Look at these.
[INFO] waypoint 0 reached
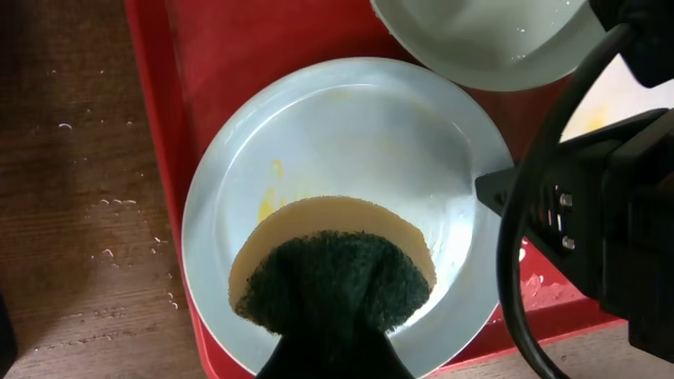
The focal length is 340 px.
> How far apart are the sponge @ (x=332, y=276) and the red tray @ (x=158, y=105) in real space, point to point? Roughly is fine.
approx. 5 inches
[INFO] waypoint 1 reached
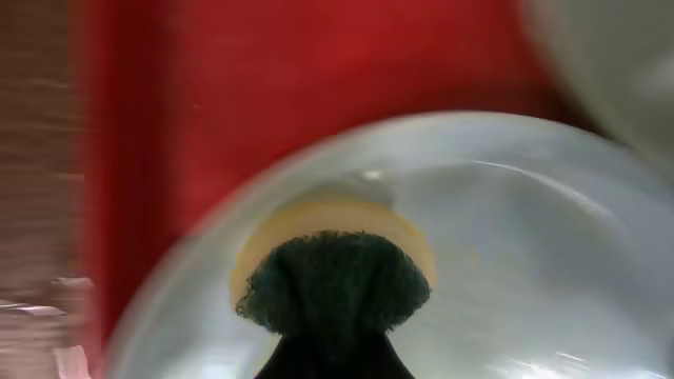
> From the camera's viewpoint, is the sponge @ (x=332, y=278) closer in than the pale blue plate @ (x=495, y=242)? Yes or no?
yes
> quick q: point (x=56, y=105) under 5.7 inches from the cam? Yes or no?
yes
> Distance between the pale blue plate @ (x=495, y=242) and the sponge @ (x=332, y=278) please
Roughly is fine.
approx. 2 inches
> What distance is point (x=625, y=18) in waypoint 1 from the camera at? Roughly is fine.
approx. 4 inches
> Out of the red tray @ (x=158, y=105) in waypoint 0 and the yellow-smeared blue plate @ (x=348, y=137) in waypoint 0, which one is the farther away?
the yellow-smeared blue plate
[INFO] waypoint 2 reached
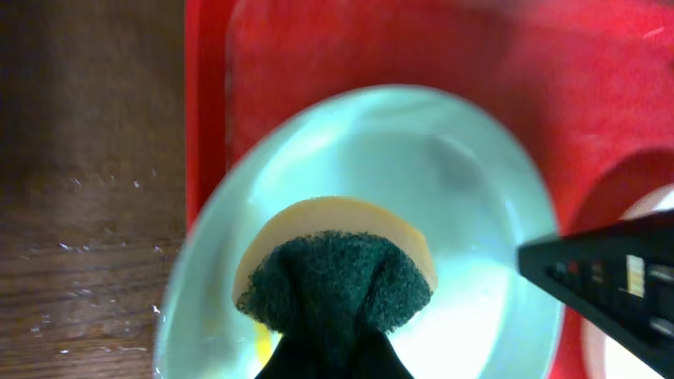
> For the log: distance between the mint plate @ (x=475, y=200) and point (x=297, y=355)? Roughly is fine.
approx. 6 inches
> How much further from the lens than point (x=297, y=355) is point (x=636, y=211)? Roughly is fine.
approx. 6 inches
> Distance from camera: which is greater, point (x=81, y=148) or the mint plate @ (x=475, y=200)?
the mint plate @ (x=475, y=200)
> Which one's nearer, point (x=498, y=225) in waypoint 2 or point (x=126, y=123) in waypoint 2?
point (x=126, y=123) in waypoint 2
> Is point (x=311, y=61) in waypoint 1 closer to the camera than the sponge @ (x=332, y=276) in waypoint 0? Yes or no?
no
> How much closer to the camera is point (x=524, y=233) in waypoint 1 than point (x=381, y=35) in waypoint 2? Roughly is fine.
2 inches
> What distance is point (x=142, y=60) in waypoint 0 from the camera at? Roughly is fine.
approx. 6 inches
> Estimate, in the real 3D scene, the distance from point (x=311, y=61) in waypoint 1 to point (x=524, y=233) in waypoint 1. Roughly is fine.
approx. 3 inches
